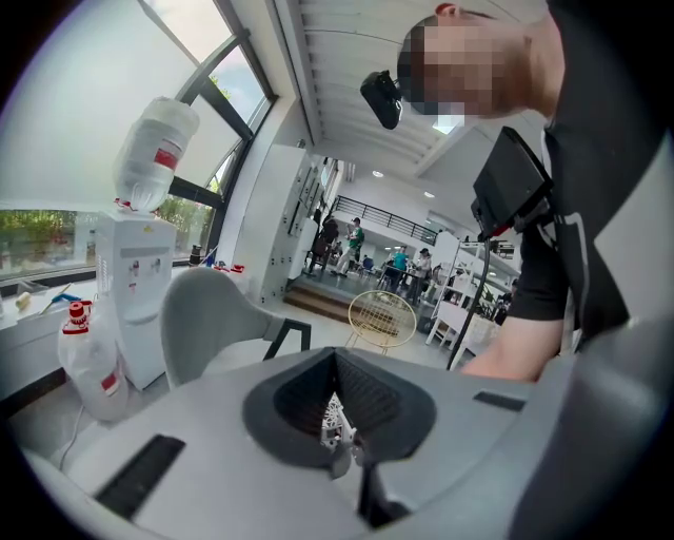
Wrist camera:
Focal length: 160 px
(1) In three-dimensional space, how far apart are the chair seen at 212,315 and point 402,347 in centimetres? Number only.
Solution: 228
(2) I want to know how far the chair seen at 212,315 is from the camera. (in centimetres) Number only.
Solution: 35
(3) quick q: point 278,275 farther from cam than point 249,350?
Solution: yes
(4) Camera distance of point 427,348 in centimetres? Number only.
Solution: 211
(5) Check whether point 195,344 lies at a greater depth than point 379,253.
Solution: no
(6) So how far away from us is point 402,347 in this picture in centimetres? Number only.
Solution: 199
(7) Estimate the distance that separates point 427,348 and point 435,230. (in centimetres) Number only.
Solution: 315
(8) What depth would a depth sensor at the camera report for point 435,230 in centimetres? Number only.
Solution: 385
